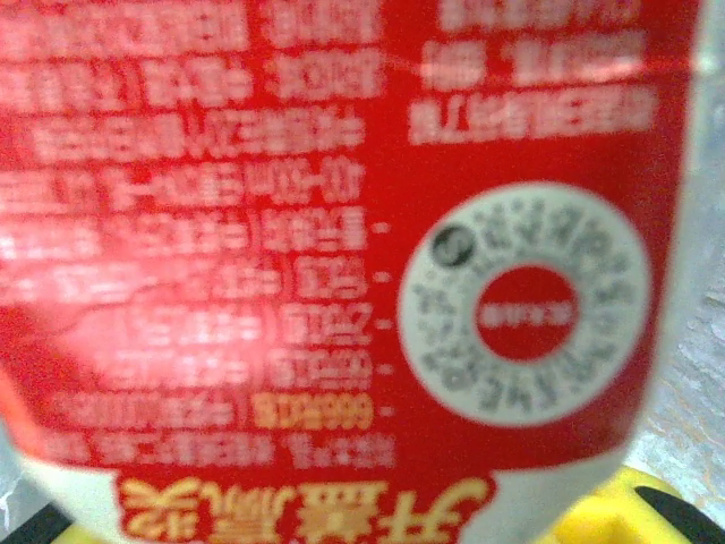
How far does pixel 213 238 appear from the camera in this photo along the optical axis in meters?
0.05

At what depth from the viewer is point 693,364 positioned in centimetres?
25.5

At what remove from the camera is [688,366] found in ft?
0.84

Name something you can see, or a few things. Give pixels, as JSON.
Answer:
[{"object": "red-label bottle", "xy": [340, 227]}]

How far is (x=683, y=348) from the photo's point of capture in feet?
0.85

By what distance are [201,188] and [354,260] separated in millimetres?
19

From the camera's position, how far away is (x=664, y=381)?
0.849 ft

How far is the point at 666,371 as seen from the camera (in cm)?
26.0

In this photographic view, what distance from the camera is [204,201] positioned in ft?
0.16

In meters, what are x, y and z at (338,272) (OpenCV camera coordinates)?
(-0.003, 0.000, 0.051)

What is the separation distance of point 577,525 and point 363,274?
4.3cm

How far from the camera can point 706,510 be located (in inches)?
9.12

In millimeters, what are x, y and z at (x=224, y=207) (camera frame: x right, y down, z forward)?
(-16, -7, 50)
